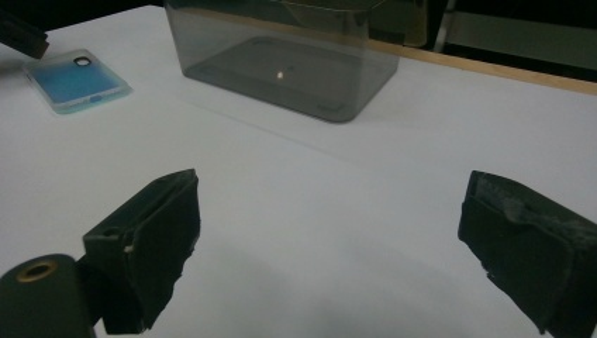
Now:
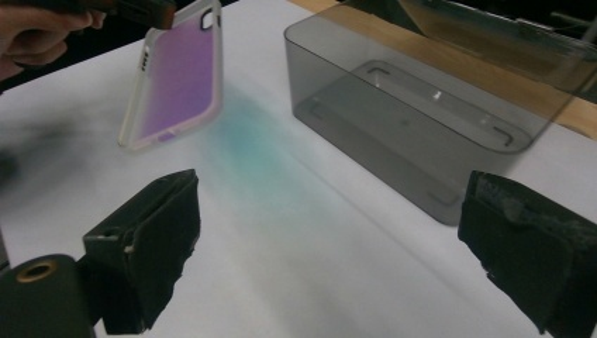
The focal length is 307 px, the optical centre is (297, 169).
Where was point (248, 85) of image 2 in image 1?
[136, 62]
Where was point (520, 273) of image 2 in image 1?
on the gripper
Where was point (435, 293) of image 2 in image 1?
[339, 167]
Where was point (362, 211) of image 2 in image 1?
[262, 127]
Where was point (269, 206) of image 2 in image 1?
[166, 138]
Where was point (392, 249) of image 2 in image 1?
[294, 146]
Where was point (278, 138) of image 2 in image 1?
[171, 92]
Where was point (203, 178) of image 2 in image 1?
[88, 130]
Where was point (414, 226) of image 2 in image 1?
[311, 128]
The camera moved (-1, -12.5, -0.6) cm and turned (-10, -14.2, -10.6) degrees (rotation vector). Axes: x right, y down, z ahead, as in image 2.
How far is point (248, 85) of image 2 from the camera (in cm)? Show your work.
Match in image 1: (136, 62)
Lens distortion: small
With the camera's turn undone = (136, 62) rotated by (10, 14.2, 10.6) degrees = (240, -12)
Parallax in y = -12 − 85 = -97 px
Pixels from centre = -12 − 169 = -181 px
Depth = (focal length × move down − pixels from centre × move ahead) / parallax = (307 × (-12.5) − (-181) × (-0.6)) / (-97) = (-3837.5 − 108.6) / (-97) = -3946.1 / (-97) = 40.7 cm
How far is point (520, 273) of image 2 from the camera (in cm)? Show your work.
Match in image 1: it moves with the camera, so can't triangulate
Depth ≈ 6.9 cm
